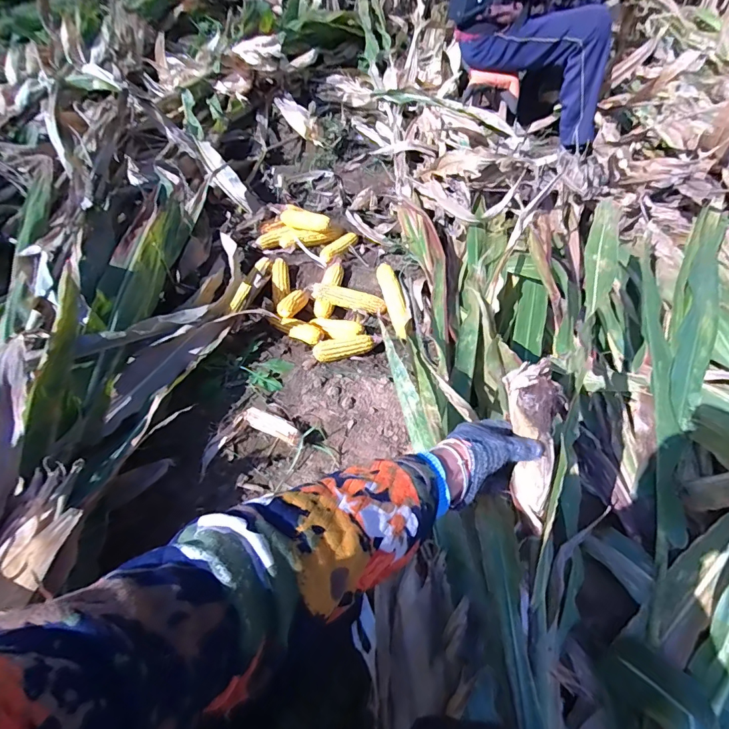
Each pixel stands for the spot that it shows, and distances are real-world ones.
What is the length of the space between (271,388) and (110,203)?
2.468 feet

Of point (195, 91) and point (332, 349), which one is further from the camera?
point (195, 91)

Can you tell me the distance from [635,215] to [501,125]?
80.2 centimetres

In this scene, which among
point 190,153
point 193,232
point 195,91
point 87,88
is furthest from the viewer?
point 87,88

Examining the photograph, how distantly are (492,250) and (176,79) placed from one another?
5.456ft

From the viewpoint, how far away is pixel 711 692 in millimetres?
556

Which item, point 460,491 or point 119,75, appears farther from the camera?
point 119,75

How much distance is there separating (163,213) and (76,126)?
58.2 cm

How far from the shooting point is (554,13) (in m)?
1.557

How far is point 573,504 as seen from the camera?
2.536 feet

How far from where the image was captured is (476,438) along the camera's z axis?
1.469ft

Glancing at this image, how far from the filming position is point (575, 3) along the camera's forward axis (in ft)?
5.206

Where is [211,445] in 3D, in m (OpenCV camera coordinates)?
(-0.316, 0.167, 0.880)

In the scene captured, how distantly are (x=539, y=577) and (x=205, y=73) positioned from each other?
7.710 feet

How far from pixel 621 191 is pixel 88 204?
1.656 meters

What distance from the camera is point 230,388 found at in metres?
1.010

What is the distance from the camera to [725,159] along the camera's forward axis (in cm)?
150.3

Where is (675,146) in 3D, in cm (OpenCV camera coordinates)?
(124.4, -87.0, 170.3)

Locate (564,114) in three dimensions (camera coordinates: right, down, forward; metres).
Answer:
(0.805, -1.007, 1.716)

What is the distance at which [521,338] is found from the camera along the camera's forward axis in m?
1.062

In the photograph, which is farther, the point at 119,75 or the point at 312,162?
the point at 119,75

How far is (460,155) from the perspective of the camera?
1395 mm

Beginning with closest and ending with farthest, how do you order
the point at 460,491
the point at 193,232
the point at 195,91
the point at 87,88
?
1. the point at 460,491
2. the point at 193,232
3. the point at 195,91
4. the point at 87,88
